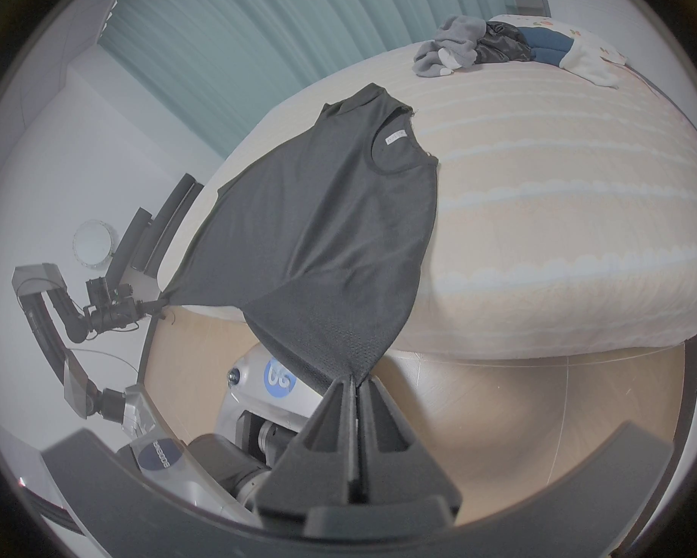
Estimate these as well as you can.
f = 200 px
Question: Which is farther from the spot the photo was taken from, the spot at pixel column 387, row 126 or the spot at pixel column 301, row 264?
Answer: The spot at pixel column 387, row 126

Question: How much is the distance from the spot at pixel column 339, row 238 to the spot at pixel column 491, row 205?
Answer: About 14.7 centimetres

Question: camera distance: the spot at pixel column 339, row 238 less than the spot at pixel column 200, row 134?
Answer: Yep

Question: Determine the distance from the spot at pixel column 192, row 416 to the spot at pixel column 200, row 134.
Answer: About 296.8 centimetres

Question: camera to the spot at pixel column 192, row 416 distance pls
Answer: About 82.8 centimetres

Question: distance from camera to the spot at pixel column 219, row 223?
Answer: About 42.3 centimetres

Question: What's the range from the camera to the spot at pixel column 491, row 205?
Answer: About 14.3 centimetres

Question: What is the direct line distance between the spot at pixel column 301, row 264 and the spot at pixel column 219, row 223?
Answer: About 36.5 centimetres

